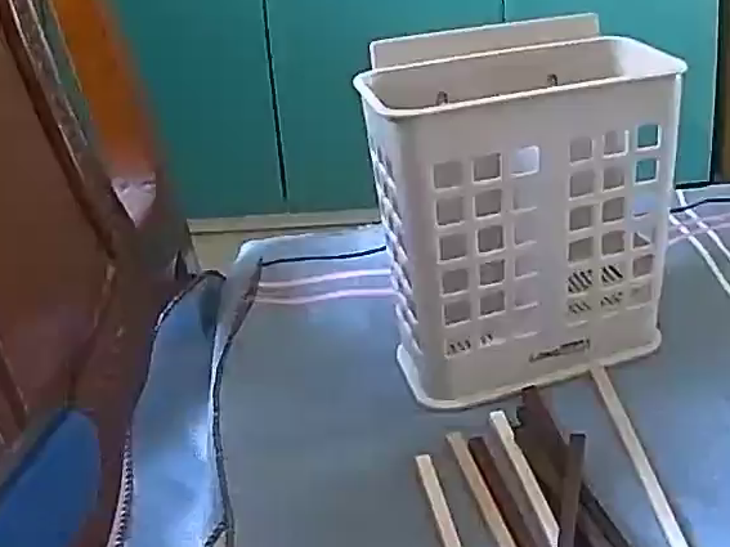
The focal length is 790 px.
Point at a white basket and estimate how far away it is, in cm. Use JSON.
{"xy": [524, 144], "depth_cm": 33.5}
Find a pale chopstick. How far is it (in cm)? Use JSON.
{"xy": [424, 463], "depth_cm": 33.7}
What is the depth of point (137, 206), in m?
0.399
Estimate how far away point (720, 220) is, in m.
0.489
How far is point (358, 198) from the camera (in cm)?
150.8
